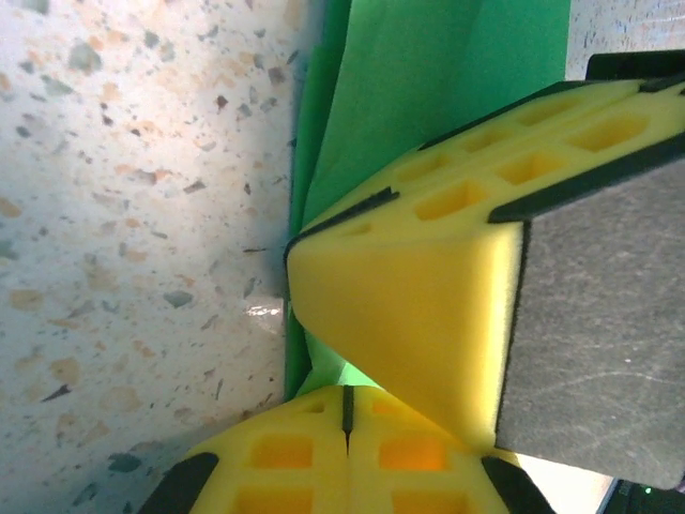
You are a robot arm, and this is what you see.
Measured from the camera, the farther of the spot at pixel (619, 78) and the spot at pixel (162, 172) is the spot at pixel (619, 78).
Measured from the camera, the farther of the spot at pixel (291, 153) and the spot at pixel (468, 270) is the spot at pixel (291, 153).
Measured from the camera, the farther of the spot at pixel (431, 391) and the spot at pixel (488, 119) is the spot at pixel (488, 119).
The spot at pixel (355, 346) has a depth from the camera of 2.6in.
